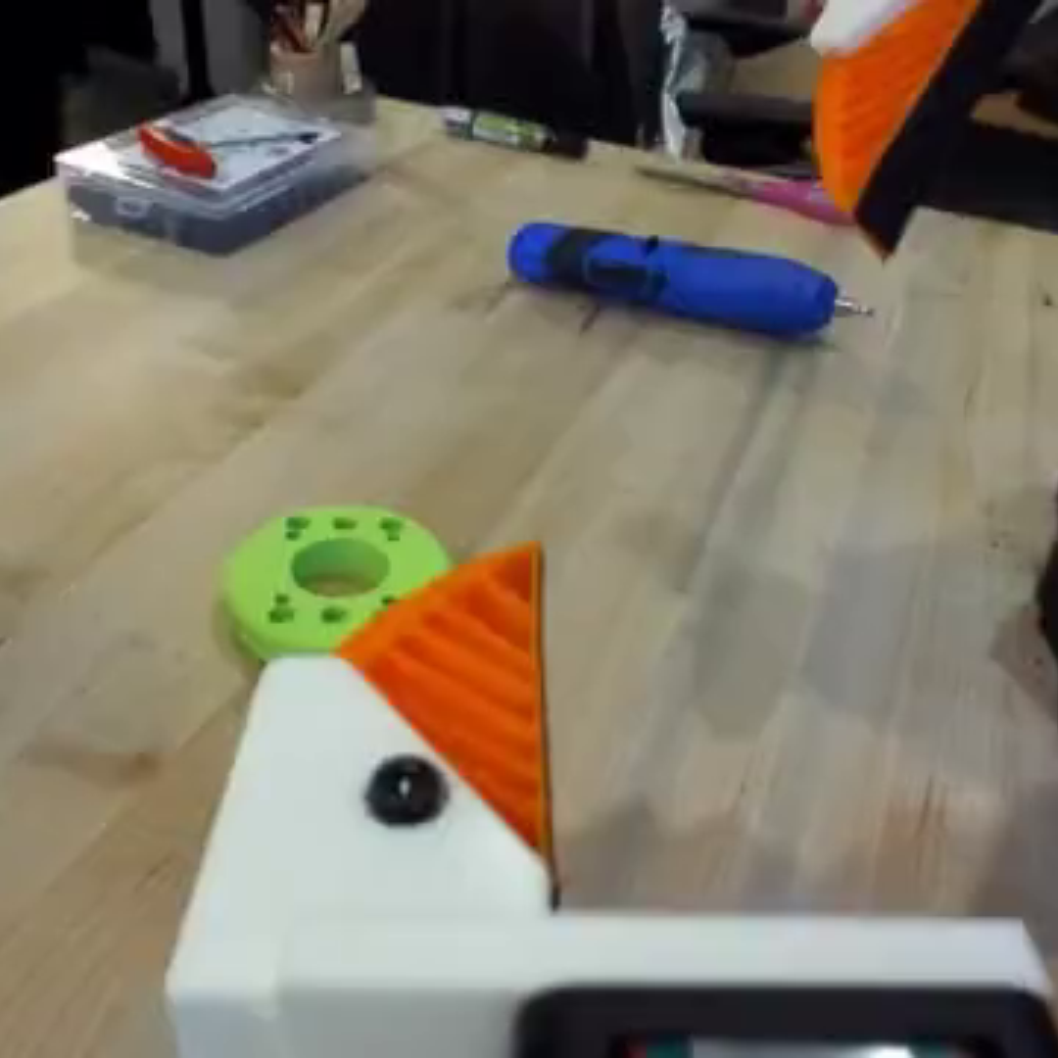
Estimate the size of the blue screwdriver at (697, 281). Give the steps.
Real size ≈ 21.2 cm
Edge pixels: (510, 244), (845, 311)
Apparent size = sqrt((845 - 510)^2 + (311 - 244)^2) = 342 px
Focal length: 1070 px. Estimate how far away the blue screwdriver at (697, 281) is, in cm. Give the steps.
Depth = focal length * real size / apparent size = 1070 * 21.2 / 342 = 66.3 cm
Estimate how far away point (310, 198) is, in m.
0.763
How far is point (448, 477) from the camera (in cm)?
51.2
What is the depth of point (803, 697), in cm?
41.3
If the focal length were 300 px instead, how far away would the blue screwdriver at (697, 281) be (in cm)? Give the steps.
Depth = focal length * real size / apparent size = 300 * 21.2 / 342 = 18.6 cm
